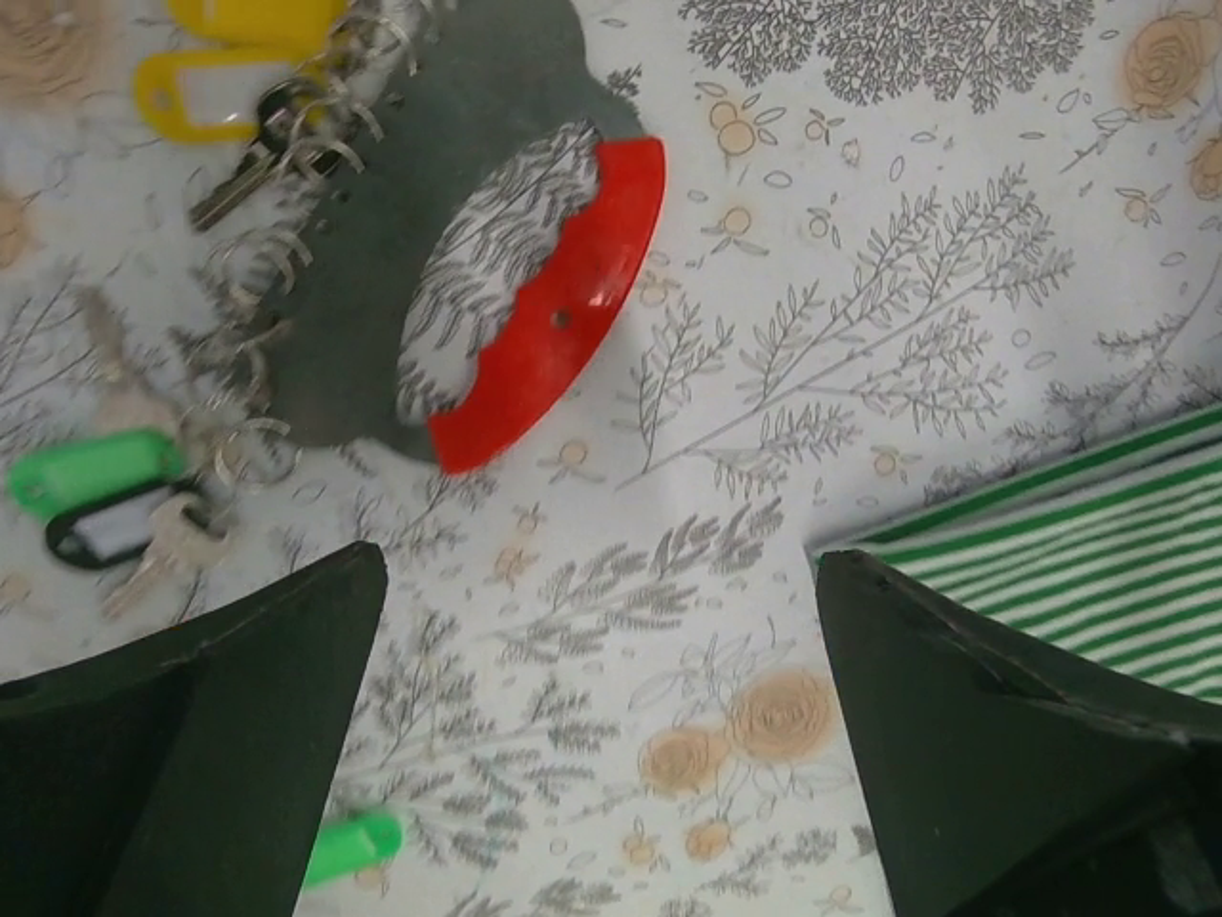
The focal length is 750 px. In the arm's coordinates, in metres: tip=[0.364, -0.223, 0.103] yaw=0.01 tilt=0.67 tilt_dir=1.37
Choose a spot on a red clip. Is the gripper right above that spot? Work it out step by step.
Red clip: at (566, 310)
Where the gripper would land: (555, 462)
Gap right in the picture ≈ 0.003 m
Gap up in the picture ≈ 0.048 m
Picture right, in the arm's axes = (cos(yaw), sin(yaw)) = (cos(0.01), sin(0.01)) = (1.000, 0.010)
Picture up, in the arm's axes = (-sin(yaw), cos(yaw)) = (-0.010, 1.000)
Move = gap right × picture right + gap up × picture up = 0.003 × (1.000, 0.010) + 0.048 × (-0.010, 1.000) = (0.003, 0.048) m
Goal = tip + move = (0.364, -0.223) + (0.003, 0.048) = (0.367, -0.175) m
Distance to move = √(0.003² + 0.048²) = 0.048 m
Lined up (within 0.02 m)? 0.048 ≥ 0.02, so no
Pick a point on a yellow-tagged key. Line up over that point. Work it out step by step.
Yellow-tagged key: at (197, 96)
Where the gripper would land: (555, 462)
Gap right in the picture ≈ -0.096 m
Gap up in the picture ≈ 0.106 m
Picture right, in the arm's axes = (cos(yaw), sin(yaw)) = (cos(0.01), sin(0.01)) = (1.000, 0.010)
Picture up, in the arm's axes = (-sin(yaw), cos(yaw)) = (-0.010, 1.000)
Move = gap right × picture right + gap up × picture up = -0.096 × (1.000, 0.010) + 0.106 × (-0.010, 1.000) = (-0.097, 0.105) m
Goal = tip + move = (0.364, -0.223) + (-0.097, 0.105) = (0.267, -0.118) m
Distance to move = √((-0.097)² + 0.105²) = 0.143 m
Already lined up (within 0.02 m)? 0.143 ≥ 0.02, so no
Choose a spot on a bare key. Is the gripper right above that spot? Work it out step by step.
Bare key: at (184, 549)
Where the gripper would land: (555, 462)
Gap right in the picture ≈ -0.116 m
Gap up in the picture ≈ -0.025 m
Picture right, in the arm's axes = (cos(yaw), sin(yaw)) = (cos(0.01), sin(0.01)) = (1.000, 0.010)
Picture up, in the arm's axes = (-sin(yaw), cos(yaw)) = (-0.010, 1.000)
Move = gap right × picture right + gap up × picture up = -0.116 × (1.000, 0.010) + (-0.025) × (-0.010, 1.000) = (-0.116, -0.026) m
Goal = tip + move = (0.364, -0.223) + (-0.116, -0.026) = (0.248, -0.249) m
Distance to move = √((-0.116)² + (-0.026)²) = 0.119 m
Lined up (within 0.02 m)? 0.119 ≥ 0.02, so no
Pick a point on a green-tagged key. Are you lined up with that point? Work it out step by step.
Green-tagged key: at (58, 478)
Where the gripper would land: (555, 462)
Gap right in the picture ≈ -0.146 m
Gap up in the picture ≈ 0.000 m
Picture right, in the arm's axes = (cos(yaw), sin(yaw)) = (cos(0.01), sin(0.01)) = (1.000, 0.010)
Picture up, in the arm's axes = (-sin(yaw), cos(yaw)) = (-0.010, 1.000)
Move = gap right × picture right + gap up × picture up = -0.146 × (1.000, 0.010) + 0.000 × (-0.010, 1.000) = (-0.146, -0.001) m
Goal = tip + move = (0.364, -0.223) + (-0.146, -0.001) = (0.218, -0.224) m
Distance to move = √((-0.146)² + (-0.001)²) = 0.146 m
Lined up (within 0.02 m)? 0.146 ≥ 0.02, so no
